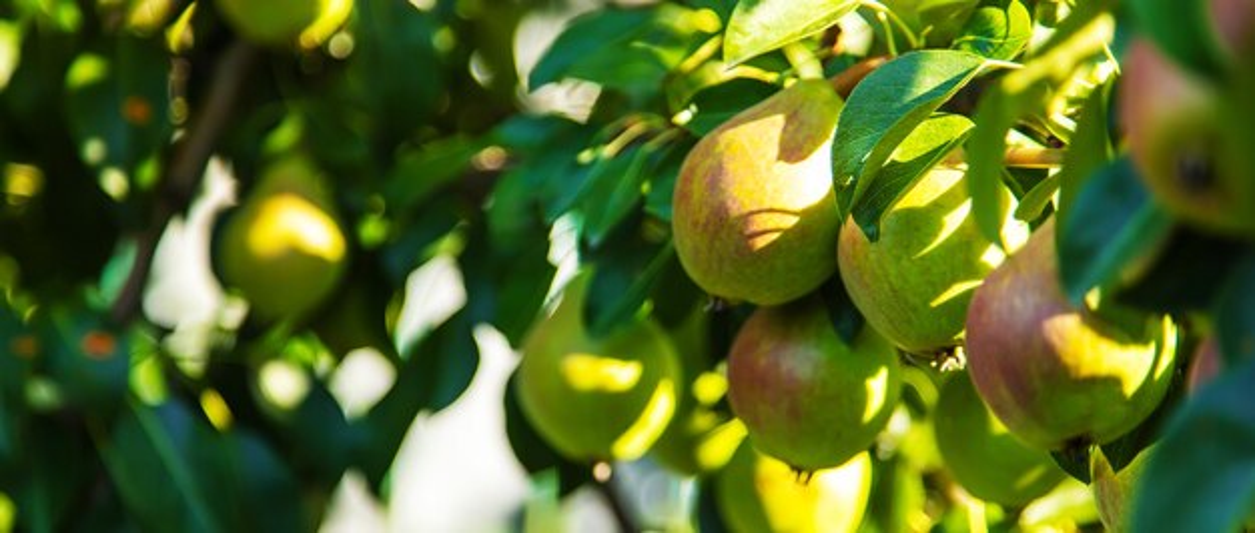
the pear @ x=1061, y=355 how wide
About 65 mm.

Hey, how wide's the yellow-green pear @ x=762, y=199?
About 60 mm.

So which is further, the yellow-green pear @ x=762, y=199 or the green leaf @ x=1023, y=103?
The yellow-green pear.

